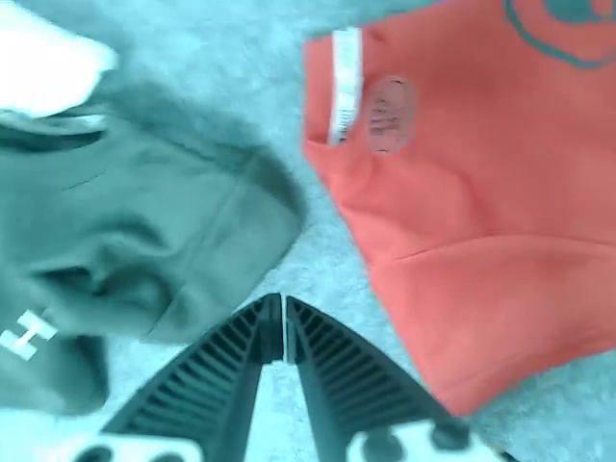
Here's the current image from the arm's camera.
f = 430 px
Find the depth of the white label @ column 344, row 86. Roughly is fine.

Depth: 8 inches.

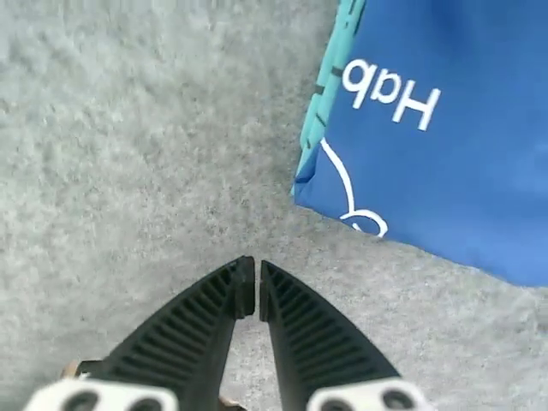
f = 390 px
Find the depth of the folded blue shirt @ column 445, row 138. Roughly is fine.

Depth: 7 inches.

